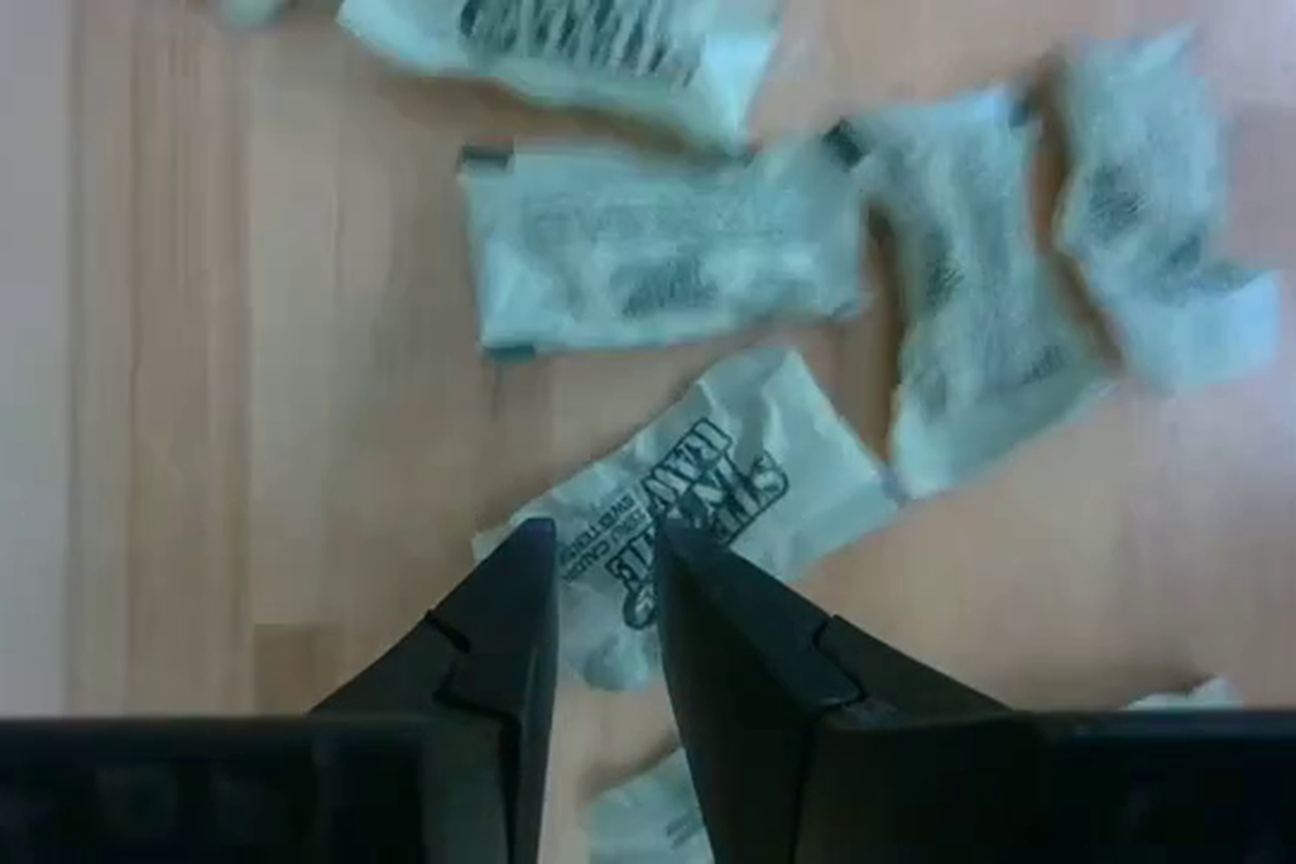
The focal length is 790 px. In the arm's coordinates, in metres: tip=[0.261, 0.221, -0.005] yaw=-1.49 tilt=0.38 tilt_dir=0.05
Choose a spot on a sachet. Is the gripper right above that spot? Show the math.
Sachet: at (721, 505)
Spot straight below the gripper: (621, 554)
Error right in the picture: about 0.015 m
Error up in the picture: about 0.007 m
Picture right, in the arm's axes = (cos(yaw), sin(yaw)) = (cos(-1.49), sin(-1.49)) = (0.081, -0.997)
Picture up, in the arm's axes = (-sin(yaw), cos(yaw)) = (0.997, 0.081)
Move = error right * picture right + error up * picture up = 0.015 * (0.081, -0.997) + 0.007 * (0.997, 0.081) = (0.008, -0.014) m
Target = tip + move = (0.261, 0.221) + (0.008, -0.014) = (0.269, 0.207) m
Distance to move = sqrt(0.008^2 + (-0.014)^2) = 0.016 m
Lined up (within 0.02 m)? 0.016 < 0.02, so yes
